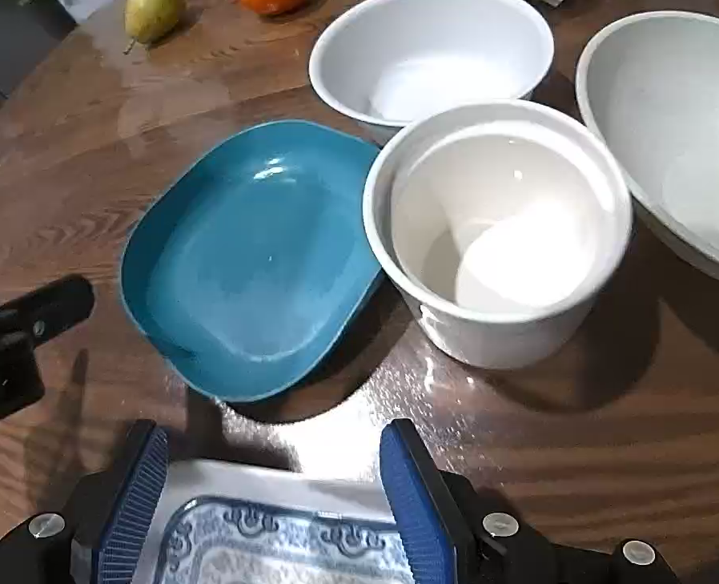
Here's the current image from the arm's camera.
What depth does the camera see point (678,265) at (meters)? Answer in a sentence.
Point (678,265) has a depth from the camera of 0.180 meters.
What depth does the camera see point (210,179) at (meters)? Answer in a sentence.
Point (210,179) has a depth from the camera of 0.250 meters.
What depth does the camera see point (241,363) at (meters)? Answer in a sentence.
Point (241,363) has a depth from the camera of 0.205 meters.
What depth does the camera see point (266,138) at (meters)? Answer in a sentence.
Point (266,138) has a depth from the camera of 0.248 meters.
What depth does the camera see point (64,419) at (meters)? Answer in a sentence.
Point (64,419) has a depth from the camera of 0.222 meters.
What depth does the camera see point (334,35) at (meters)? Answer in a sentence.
Point (334,35) has a depth from the camera of 0.231 meters.
